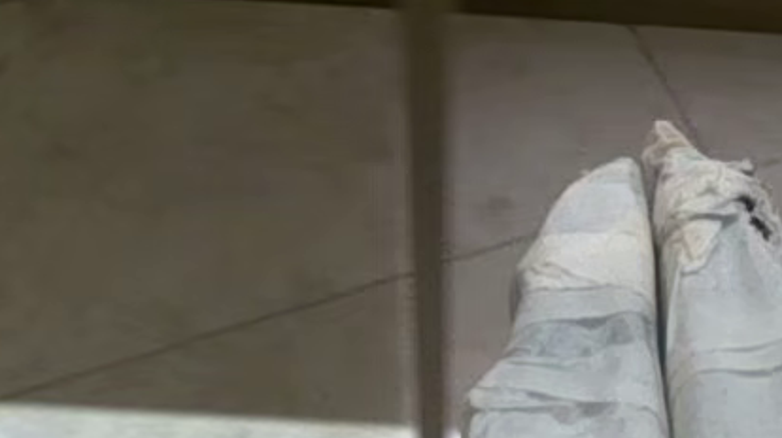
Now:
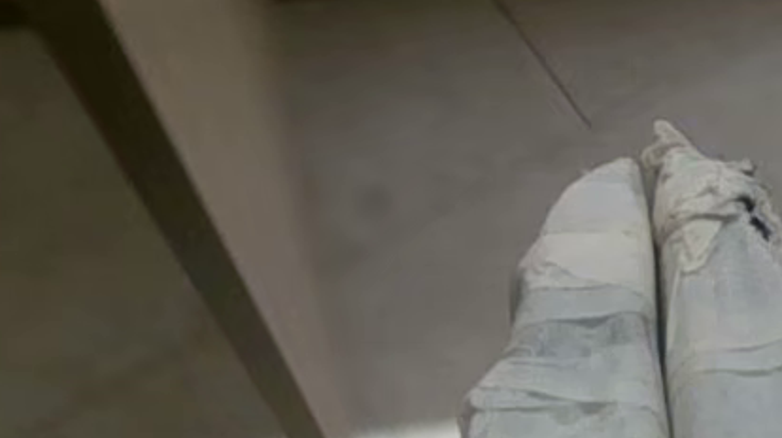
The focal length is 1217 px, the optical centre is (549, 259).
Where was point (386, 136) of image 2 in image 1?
[515, 151]
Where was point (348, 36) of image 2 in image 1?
[493, 55]
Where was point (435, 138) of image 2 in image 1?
[563, 161]
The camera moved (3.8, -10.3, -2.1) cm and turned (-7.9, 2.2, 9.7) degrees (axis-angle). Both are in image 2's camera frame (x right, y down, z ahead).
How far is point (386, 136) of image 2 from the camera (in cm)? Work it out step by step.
Match in image 1: (515, 151)
Lens distortion: small
Corrected for the turn = (515, 151) rotated by (7.9, -2.2, -9.7) degrees = (434, -9)
Parallax in y = -9 − 136 = -145 px
Pixels from centre = -9 − 259 = -268 px
Depth = (focal length × move down − pixels from centre × move ahead) ÷ parallax = (1217 × (-10.3) − (-268) × (-2.1)) ÷ (-145) = (-12535.1 − 562.8) ÷ (-145) = -13097.9 ÷ (-145) = 90.3 cm
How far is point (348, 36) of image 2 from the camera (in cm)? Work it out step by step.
Match in image 1: (493, 55)
Lens distortion: small
Corrected for the turn = (493, 55) rotated by (7.9, -2.2, -9.7) degrees = (394, -106)
Parallax in y = -106 − 36 = -142 px
Pixels from centre = -106 − 259 = -365 px
Depth = (focal length × move down − pixels from centre × move ahead) ÷ parallax = (1217 × (-10.3) − (-365) × (-2.1)) ÷ (-142) = (-12535.1 − 766.5) ÷ (-142) = -13301.6 ÷ (-142) = 93.7 cm
